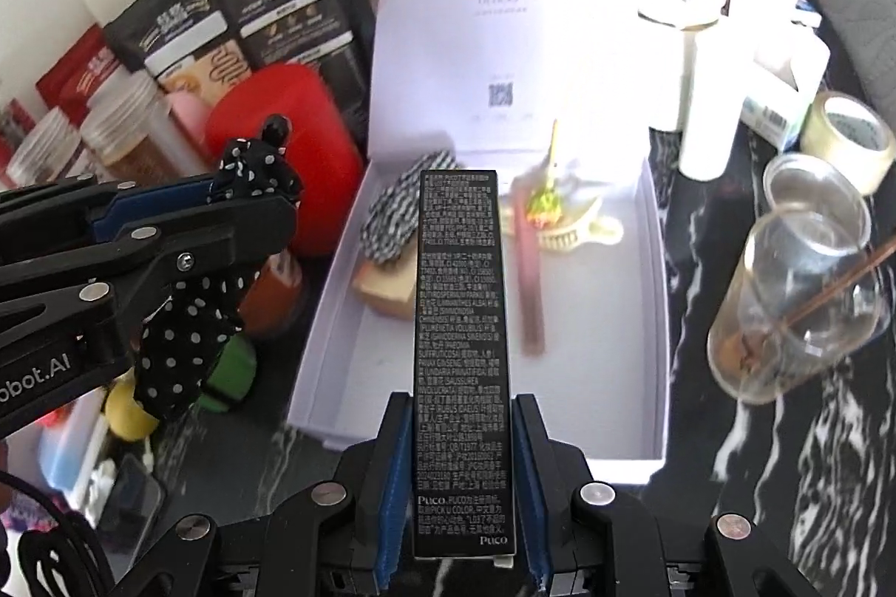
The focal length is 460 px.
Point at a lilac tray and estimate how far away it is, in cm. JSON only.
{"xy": [659, 313], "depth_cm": 25.9}
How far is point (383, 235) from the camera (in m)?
0.291
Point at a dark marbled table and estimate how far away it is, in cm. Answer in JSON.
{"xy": [806, 446], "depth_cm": 23.1}
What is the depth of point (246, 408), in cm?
33.7
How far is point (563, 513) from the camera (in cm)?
7.4
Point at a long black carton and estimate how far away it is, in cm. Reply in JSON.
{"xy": [461, 342], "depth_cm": 12.1}
